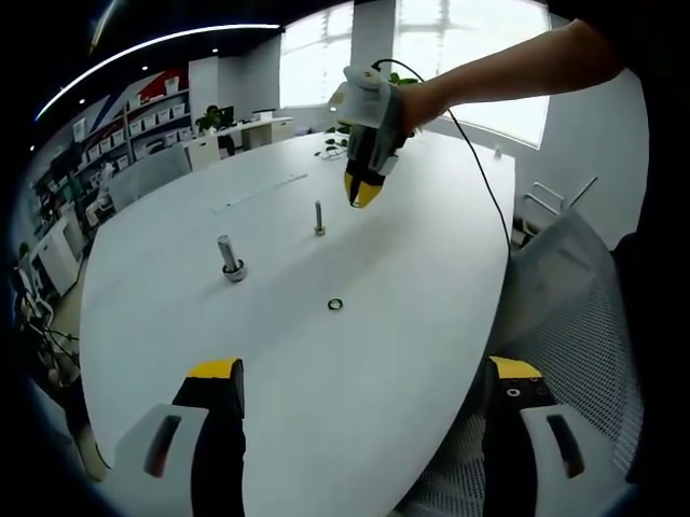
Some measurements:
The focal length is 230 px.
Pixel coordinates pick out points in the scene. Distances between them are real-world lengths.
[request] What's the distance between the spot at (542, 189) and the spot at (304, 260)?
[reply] approx. 1937 millimetres
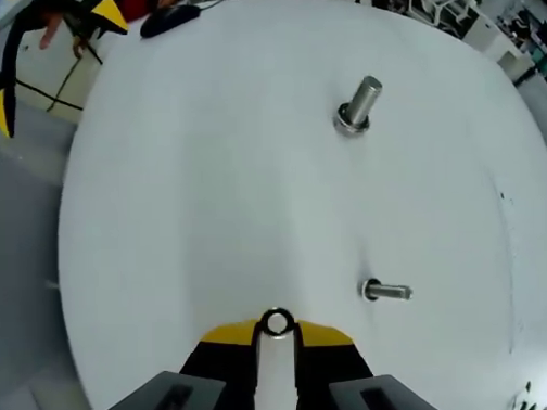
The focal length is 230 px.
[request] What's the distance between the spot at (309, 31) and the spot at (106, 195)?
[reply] approx. 347 millimetres
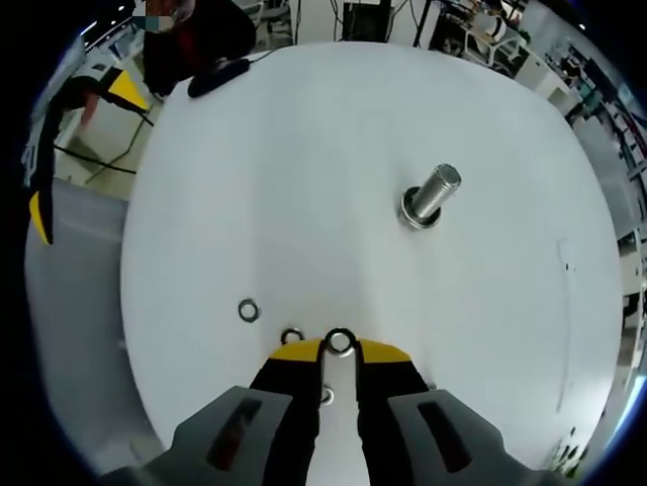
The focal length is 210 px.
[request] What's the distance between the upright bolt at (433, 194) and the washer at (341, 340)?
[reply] approx. 110 millimetres
